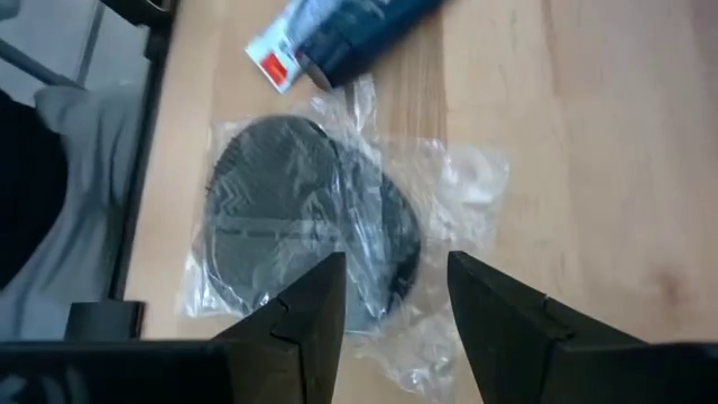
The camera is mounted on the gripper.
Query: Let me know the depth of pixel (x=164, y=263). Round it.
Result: Around 21 centimetres
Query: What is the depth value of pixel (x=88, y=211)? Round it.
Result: Around 47 centimetres
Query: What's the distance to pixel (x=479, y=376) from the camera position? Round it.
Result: Around 8 centimetres
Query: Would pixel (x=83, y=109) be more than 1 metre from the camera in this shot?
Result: Nope
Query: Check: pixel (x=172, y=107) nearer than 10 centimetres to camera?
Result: Nope
